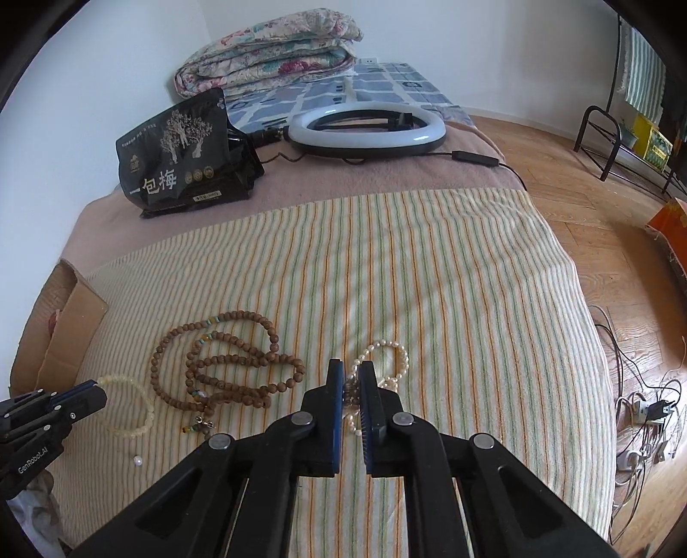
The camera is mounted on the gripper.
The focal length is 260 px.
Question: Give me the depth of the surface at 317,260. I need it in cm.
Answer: 22.6cm

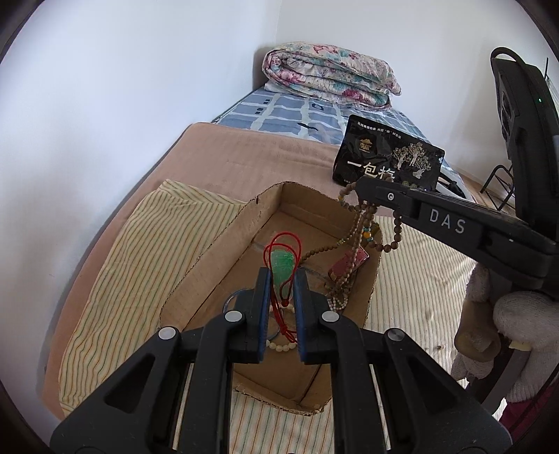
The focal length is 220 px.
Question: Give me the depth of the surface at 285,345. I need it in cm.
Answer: 21.0cm

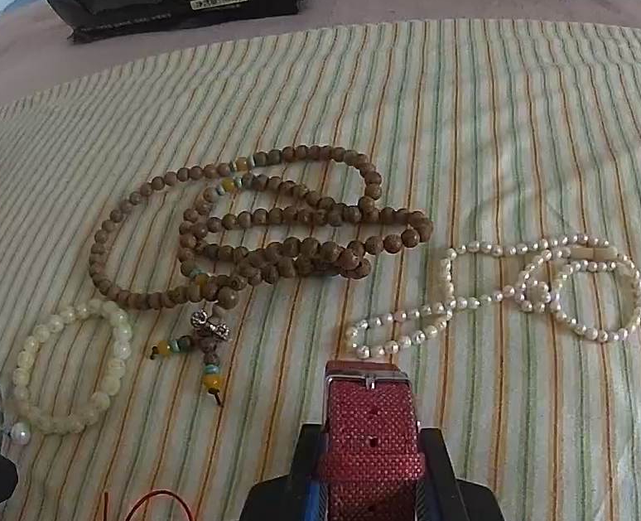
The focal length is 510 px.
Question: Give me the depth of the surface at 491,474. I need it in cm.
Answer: 13.7cm

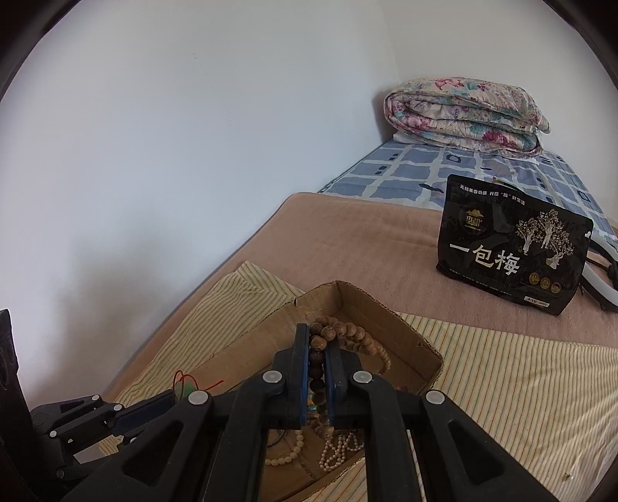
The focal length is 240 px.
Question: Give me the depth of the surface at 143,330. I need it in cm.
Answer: 37.1cm

